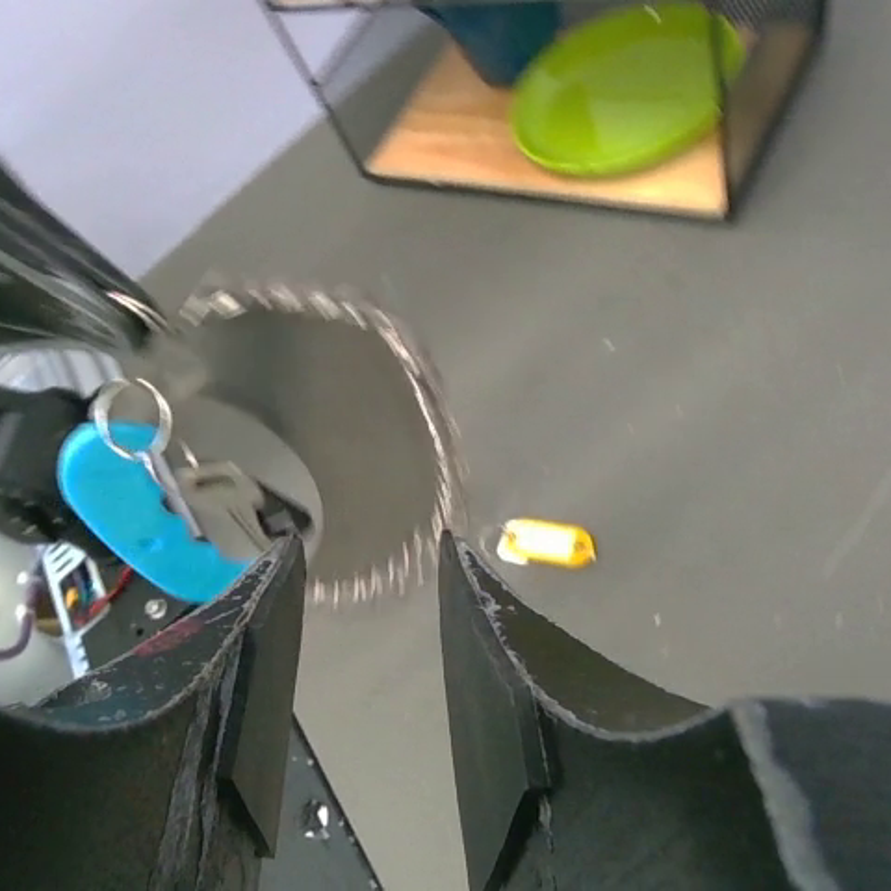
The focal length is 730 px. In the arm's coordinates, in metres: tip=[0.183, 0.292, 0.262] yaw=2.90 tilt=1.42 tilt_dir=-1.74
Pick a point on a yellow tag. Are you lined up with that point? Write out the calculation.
Yellow tag: pixel (565, 546)
Where the gripper would land if it went straight down: (605, 737)
Error right in the picture ≈ -0.005 m
Error up in the picture ≈ 0.096 m
Picture right, in the arm's axes = (cos(yaw), sin(yaw)) = (cos(2.90), sin(2.90)) = (-0.971, 0.239)
Picture up, in the arm's axes = (-sin(yaw), cos(yaw)) = (-0.239, -0.971)
Move = error right × picture right + error up × picture up = -0.005 × (-0.971, 0.239) + 0.096 × (-0.239, -0.971) = (-0.018, -0.094) m
New position = tip + move = (0.183, 0.292) + (-0.018, -0.094) = (0.165, 0.198) m
Distance to move = √((-0.018)² + (-0.094)²) = 0.096 m
Lined up (within 0.02 m)? 0.096 ≥ 0.02, so no
